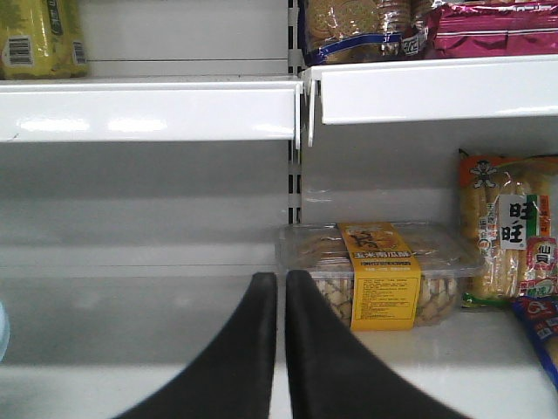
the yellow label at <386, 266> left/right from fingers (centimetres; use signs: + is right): 12.1
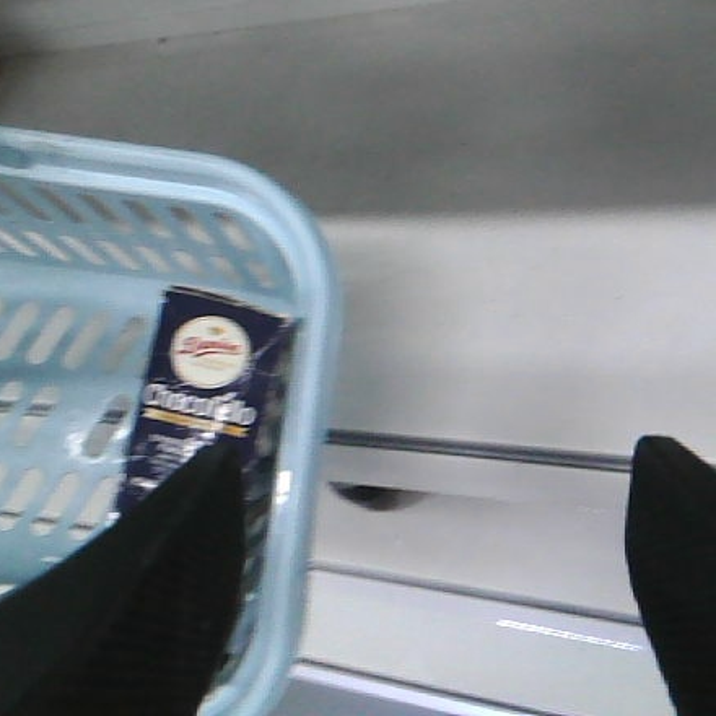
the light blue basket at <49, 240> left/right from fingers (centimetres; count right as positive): -17.1
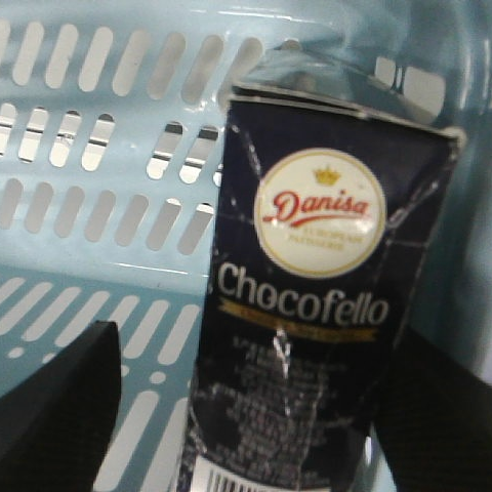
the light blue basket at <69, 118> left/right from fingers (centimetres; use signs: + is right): -8.5
